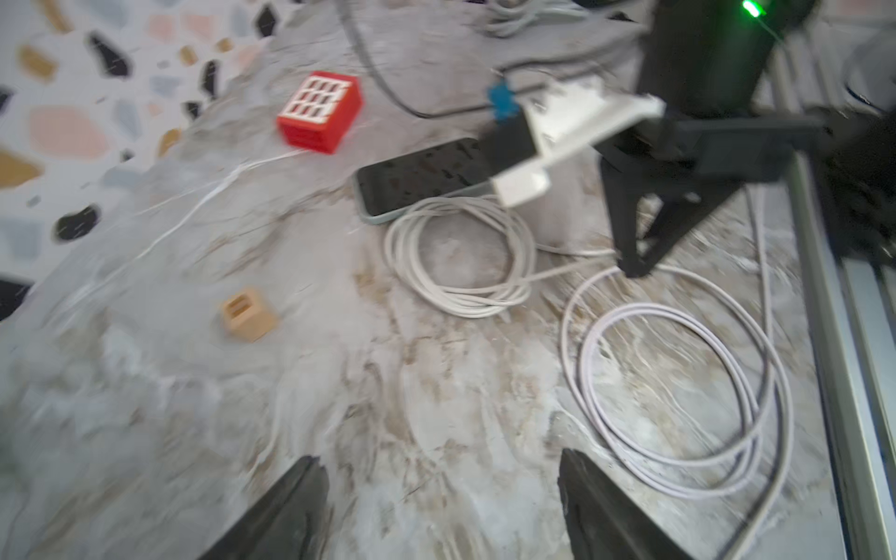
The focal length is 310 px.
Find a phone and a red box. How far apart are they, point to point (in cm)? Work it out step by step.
Phone: at (446, 170), depth: about 35.5 cm
Red box: at (318, 113), depth: about 36.8 cm
Gap across the image: about 16.4 cm
Depth gap = 36.8 - 35.5 = 1.3 cm
Total distance = sqrt(gap across the image^2 + depth gap^2) = sqrt(16.4^2 + 1.3^2) = 16.5 cm
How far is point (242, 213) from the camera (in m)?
0.349
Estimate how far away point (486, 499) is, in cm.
22.6
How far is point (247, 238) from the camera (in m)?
0.333
